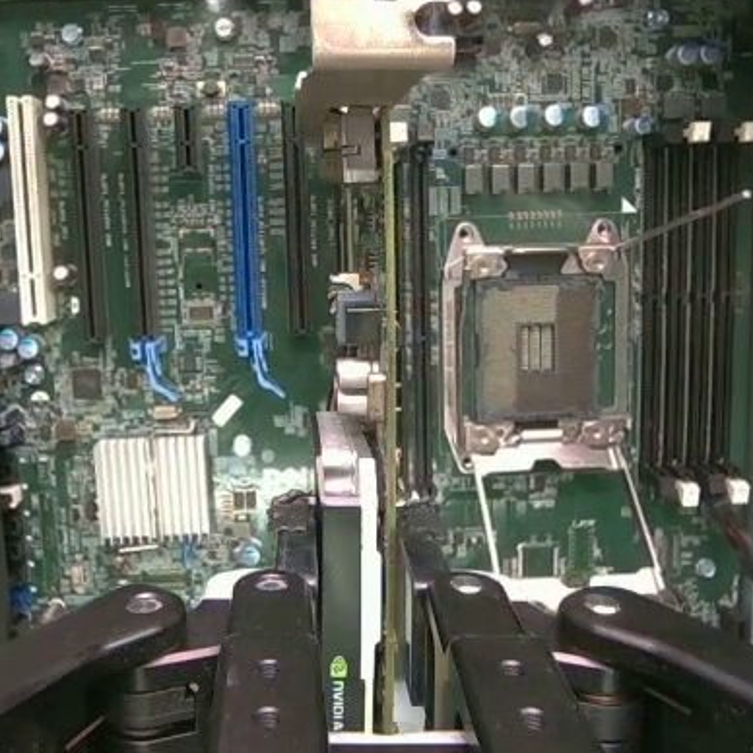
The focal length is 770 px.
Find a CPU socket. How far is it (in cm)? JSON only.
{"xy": [532, 315], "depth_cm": 30.5}
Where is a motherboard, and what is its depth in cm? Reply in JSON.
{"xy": [169, 253], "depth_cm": 29.9}
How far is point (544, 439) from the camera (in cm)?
30.6
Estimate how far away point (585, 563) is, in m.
0.320
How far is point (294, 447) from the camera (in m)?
0.308
